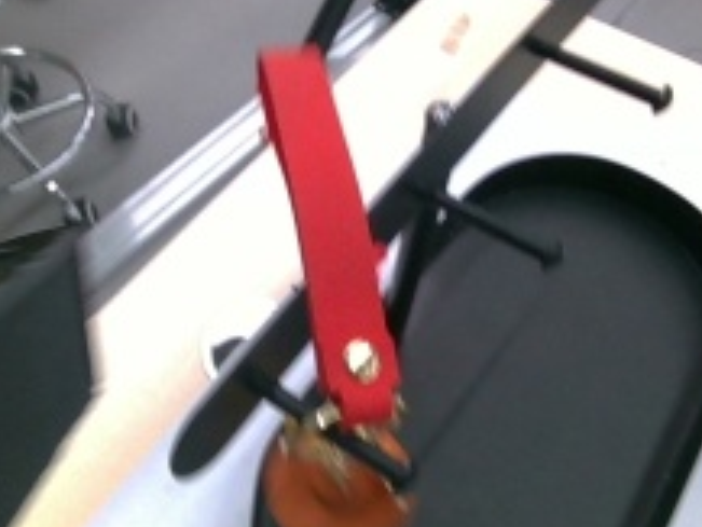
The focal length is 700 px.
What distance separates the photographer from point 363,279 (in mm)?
156

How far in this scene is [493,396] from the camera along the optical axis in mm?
344

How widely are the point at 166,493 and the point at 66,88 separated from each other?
1134mm

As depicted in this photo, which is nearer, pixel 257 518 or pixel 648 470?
pixel 257 518

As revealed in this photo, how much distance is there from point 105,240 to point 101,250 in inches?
0.73

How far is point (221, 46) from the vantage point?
135.7 cm

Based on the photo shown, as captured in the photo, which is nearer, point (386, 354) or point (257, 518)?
point (386, 354)

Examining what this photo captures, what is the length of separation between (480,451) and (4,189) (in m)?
0.905

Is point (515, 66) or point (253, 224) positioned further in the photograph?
point (253, 224)

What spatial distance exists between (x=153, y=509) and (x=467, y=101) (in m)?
0.236

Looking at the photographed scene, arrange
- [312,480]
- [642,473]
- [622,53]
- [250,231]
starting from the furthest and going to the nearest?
[622,53], [250,231], [642,473], [312,480]

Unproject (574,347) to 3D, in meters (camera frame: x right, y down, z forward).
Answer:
(0.112, 0.042, 0.356)

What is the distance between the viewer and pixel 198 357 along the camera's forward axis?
37.7cm

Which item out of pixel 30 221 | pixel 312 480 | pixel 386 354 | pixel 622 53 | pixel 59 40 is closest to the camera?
pixel 386 354

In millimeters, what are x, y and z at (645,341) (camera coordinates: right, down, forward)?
(149, 39, 357)

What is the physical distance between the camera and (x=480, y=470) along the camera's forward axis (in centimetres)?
32.6

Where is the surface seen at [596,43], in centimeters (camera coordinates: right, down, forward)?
(17.7, -15.9, 49.6)

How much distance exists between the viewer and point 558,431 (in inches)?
13.18

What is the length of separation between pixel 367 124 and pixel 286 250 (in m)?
0.108

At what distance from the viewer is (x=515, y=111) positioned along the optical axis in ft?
1.477

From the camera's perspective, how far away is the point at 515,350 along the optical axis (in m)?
0.355

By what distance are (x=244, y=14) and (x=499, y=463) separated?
4.150 ft

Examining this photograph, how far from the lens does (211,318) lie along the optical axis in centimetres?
38.8
